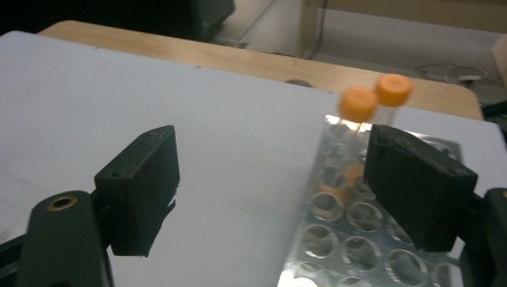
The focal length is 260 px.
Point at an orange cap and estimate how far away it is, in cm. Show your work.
Pixel: (395, 85)
Endpoints: (377, 82), (407, 97)
Size in pixels = sqrt((407 - 377)**2 + (97 - 82)**2) = 34 px
True size ~ 1.9 cm
Distance from the camera = focal length * true size / size in pixels = 260 * 1.9 / 34 = 14.5 cm
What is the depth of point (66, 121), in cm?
33.0
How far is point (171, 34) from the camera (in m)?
1.510
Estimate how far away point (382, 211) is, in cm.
16.2
